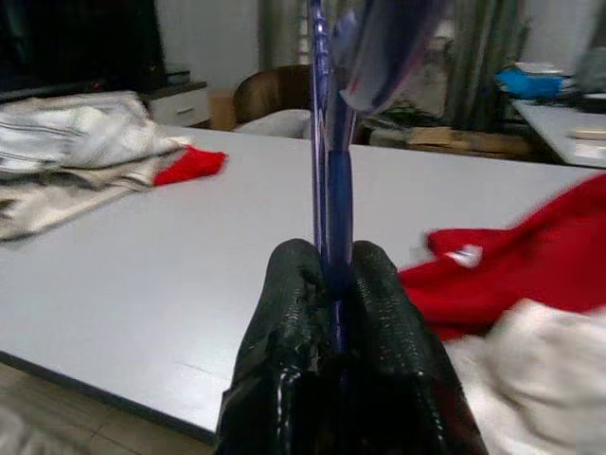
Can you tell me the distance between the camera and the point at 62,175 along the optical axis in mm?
533

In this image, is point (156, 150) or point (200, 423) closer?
point (200, 423)

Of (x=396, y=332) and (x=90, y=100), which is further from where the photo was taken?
(x=90, y=100)

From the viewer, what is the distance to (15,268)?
40.8cm

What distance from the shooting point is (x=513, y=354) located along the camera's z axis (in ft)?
0.774

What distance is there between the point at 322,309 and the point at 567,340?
222mm

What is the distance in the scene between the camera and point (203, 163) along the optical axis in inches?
25.08

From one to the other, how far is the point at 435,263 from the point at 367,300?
303 millimetres

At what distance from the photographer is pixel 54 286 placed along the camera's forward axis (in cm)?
38.3

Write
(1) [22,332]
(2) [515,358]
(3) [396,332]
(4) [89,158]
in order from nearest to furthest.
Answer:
(3) [396,332]
(2) [515,358]
(1) [22,332]
(4) [89,158]

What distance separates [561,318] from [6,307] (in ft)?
1.485

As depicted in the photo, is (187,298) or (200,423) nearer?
(200,423)

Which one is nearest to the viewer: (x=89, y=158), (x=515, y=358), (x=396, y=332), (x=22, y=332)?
(x=396, y=332)

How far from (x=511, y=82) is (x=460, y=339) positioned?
4.177ft

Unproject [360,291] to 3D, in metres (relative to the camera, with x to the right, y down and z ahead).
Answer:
(0.011, 0.013, 0.073)

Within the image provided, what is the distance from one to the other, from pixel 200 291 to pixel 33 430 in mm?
956

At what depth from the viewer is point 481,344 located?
0.277 metres

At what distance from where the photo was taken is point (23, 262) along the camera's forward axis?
0.418 meters

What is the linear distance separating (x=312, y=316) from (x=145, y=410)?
0.261 m

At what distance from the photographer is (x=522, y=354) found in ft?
0.764

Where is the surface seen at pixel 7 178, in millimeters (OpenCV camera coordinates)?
(-393, -59, 507)

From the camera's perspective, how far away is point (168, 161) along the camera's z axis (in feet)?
2.067

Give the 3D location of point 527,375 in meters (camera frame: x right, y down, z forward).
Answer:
(0.131, 0.089, 0.224)
